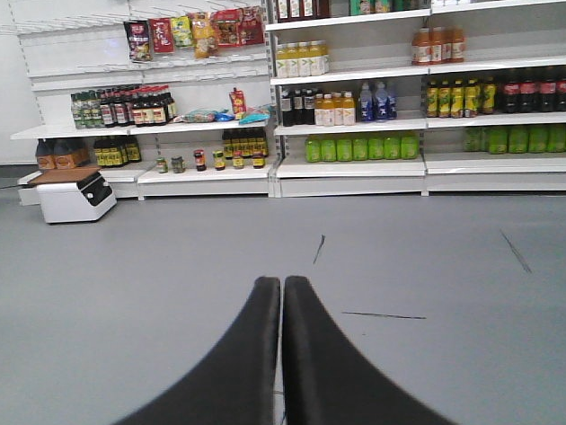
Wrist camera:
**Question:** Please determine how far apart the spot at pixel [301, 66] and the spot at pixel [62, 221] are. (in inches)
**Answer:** around 68 inches

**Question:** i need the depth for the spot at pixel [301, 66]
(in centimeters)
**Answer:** around 256 centimeters

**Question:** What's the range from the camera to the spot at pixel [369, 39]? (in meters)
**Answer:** around 2.70 meters

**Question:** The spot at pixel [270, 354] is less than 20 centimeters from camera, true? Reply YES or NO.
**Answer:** YES

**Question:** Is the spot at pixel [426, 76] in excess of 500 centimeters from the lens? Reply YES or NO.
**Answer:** NO

